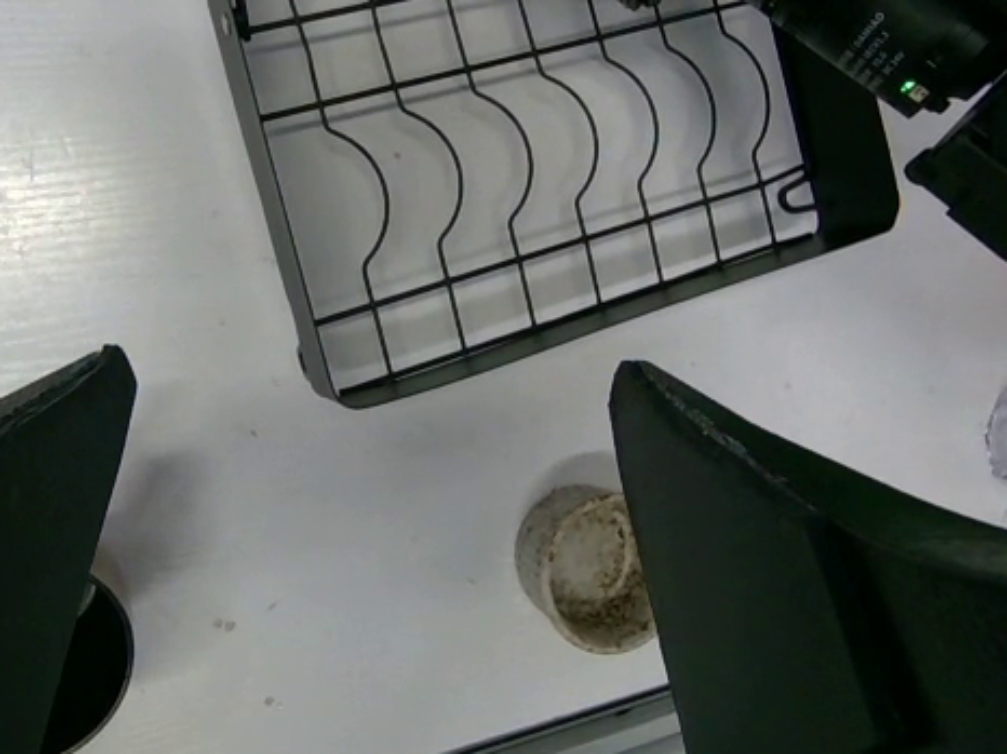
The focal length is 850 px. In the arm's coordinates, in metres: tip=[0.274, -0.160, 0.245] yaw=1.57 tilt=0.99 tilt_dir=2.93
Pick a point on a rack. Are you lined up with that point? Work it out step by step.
Rack: at (508, 165)
Spot straight below the gripper: (230, 350)
Gap right in the picture ~ 0.131 m
Gap up in the picture ~ 0.090 m
Picture right, in the arm's axes = (cos(yaw), sin(yaw)) = (cos(1.57), sin(1.57)) = (0.001, 1.000)
Picture up, in the arm's axes = (-sin(yaw), cos(yaw)) = (-1.000, 0.001)
Move = gap right * picture right + gap up * picture up = 0.131 * (0.001, 1.000) + 0.090 * (-1.000, 0.001) = (-0.090, 0.131) m
New position = tip + move = (0.274, -0.160) + (-0.090, 0.131) = (0.184, -0.029) m
Length of the move = sqrt((-0.090)**2 + 0.131**2) = 0.159 m
Lined up (within 0.02 m)? 0.159 >= 0.02, so no
